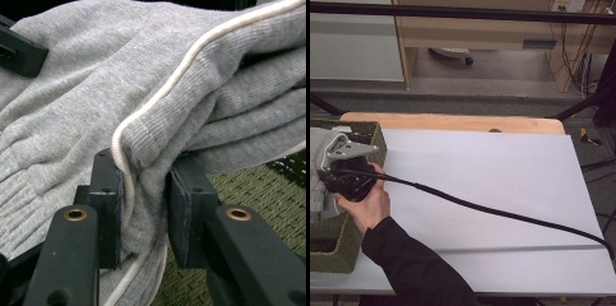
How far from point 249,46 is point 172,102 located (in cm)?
3.0

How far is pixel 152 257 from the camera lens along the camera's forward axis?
0.096 metres

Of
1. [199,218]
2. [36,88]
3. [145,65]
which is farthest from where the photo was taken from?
[36,88]

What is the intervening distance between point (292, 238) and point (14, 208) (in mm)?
256

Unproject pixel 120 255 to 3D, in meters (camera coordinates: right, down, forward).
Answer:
(-0.010, 0.032, 0.084)

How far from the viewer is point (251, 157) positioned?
0.391 ft

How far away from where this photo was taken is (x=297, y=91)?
0.103 m

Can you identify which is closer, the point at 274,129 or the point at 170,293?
the point at 274,129

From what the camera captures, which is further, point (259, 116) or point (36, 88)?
point (36, 88)

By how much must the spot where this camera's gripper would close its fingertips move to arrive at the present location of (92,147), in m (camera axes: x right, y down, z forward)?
(-0.023, -0.009, 0.015)

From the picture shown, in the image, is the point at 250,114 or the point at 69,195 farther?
the point at 69,195

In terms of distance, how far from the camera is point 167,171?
0.095 m

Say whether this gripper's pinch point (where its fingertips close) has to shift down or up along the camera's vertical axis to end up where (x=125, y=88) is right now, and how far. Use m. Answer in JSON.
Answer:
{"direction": "up", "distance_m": 0.036}

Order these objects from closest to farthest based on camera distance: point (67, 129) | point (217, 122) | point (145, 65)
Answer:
point (217, 122), point (145, 65), point (67, 129)

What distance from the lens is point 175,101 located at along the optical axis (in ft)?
0.293

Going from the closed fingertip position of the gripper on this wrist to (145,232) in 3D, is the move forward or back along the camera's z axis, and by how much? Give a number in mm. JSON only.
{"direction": "back", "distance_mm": 20}

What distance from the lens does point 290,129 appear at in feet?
0.375

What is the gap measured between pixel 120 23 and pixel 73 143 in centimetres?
7.9

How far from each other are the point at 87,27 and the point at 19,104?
0.065 meters

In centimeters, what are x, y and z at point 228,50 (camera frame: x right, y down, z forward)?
(2.3, -3.2, 9.1)

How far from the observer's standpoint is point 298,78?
0.325 ft

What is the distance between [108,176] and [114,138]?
14mm

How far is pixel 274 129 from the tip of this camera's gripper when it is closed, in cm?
5.5

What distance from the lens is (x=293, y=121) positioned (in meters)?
0.114

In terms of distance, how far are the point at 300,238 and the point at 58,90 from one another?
261mm

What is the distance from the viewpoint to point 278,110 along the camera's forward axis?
103 mm

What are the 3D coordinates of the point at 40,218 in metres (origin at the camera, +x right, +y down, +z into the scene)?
(-0.056, 0.033, 0.131)
